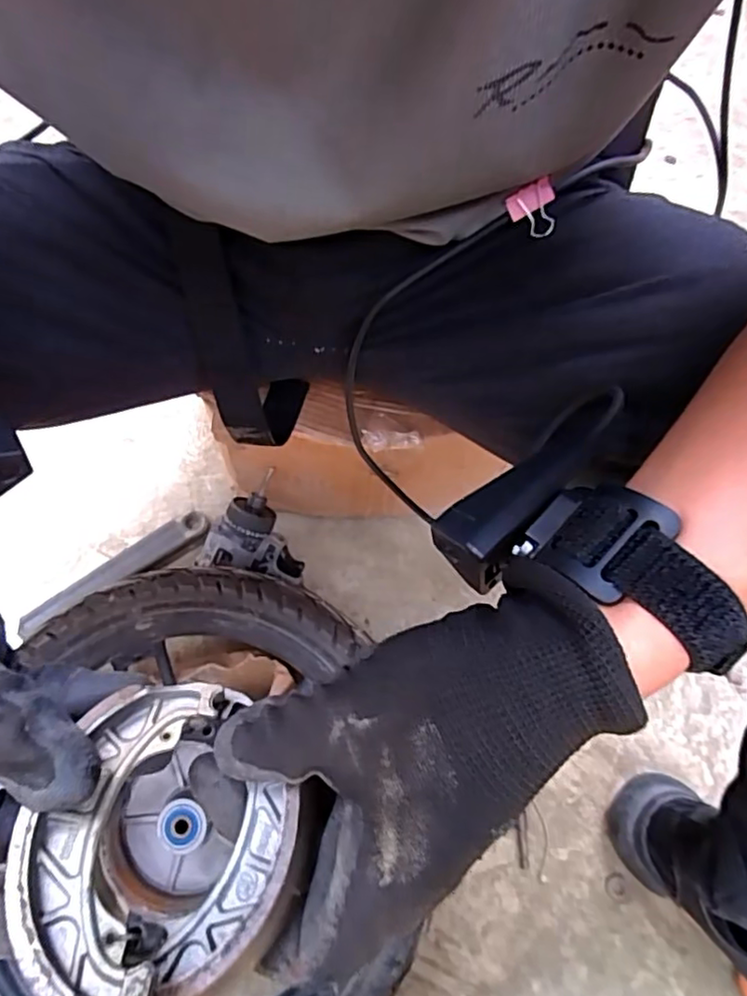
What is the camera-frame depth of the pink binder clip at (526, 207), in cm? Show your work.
Edge pixels: (541, 178), (541, 238)
Real span across the line of sight ≈ 3.3 cm
Apparent span = 238 − 178 = 60 px
Focal length ≈ 610 px
Distance from the camera = focal length × real span ÷ apparent span = 610 × 3.3 ÷ 60 = 33.5 cm
